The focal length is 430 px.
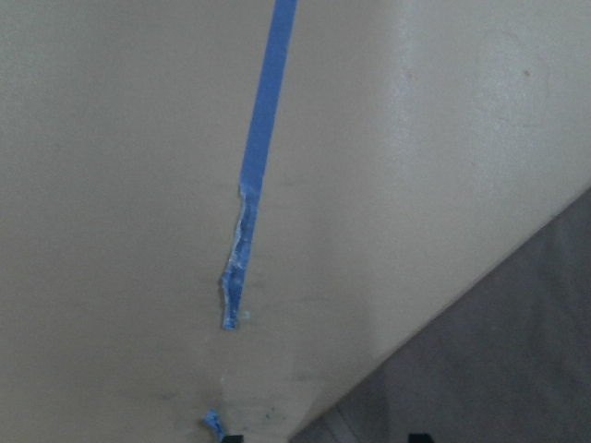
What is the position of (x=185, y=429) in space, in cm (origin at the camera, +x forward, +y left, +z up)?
(16.1, 4.1, -7.7)

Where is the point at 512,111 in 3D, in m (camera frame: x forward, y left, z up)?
(0.203, -0.102, 0.054)

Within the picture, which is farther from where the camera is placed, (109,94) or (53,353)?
(109,94)

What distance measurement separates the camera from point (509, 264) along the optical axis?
0.188 metres

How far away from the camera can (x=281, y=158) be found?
18.6 centimetres

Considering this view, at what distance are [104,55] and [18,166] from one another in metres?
0.060

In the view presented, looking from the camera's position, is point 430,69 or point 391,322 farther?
point 430,69

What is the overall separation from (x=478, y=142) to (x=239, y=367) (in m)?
0.145

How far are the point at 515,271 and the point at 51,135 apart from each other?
206 mm

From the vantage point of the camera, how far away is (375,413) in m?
0.169

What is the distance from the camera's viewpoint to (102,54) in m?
0.187

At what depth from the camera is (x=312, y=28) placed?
0.201m

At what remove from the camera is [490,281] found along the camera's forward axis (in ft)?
0.608

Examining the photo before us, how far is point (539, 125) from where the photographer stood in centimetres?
20.4

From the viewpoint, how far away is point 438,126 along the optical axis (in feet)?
0.648

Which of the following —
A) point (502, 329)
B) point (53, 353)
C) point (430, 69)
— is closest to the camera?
point (53, 353)

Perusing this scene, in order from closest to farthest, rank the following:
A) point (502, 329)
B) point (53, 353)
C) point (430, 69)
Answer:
point (53, 353) → point (502, 329) → point (430, 69)

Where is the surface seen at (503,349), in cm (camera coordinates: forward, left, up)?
(18.0, -8.7, -5.3)

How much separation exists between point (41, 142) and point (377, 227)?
0.474 feet

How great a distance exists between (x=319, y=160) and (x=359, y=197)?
2.4 centimetres

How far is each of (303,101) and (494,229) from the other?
10.2 cm

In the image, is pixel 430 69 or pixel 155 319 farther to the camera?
pixel 430 69

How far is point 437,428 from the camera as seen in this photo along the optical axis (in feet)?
0.559
